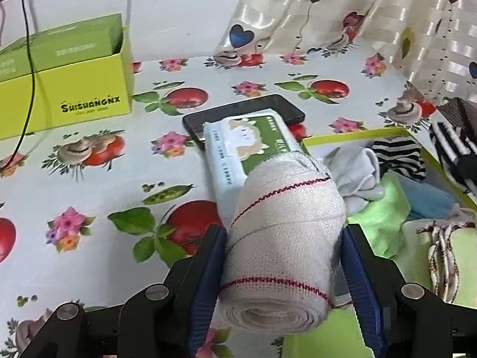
The estimated width of the white cloth @ (284, 239) is 4 cm.
Of the white cloth @ (284, 239) and the yellow-green rimmed box @ (95, 88), the one in front from the camera's view is the white cloth.
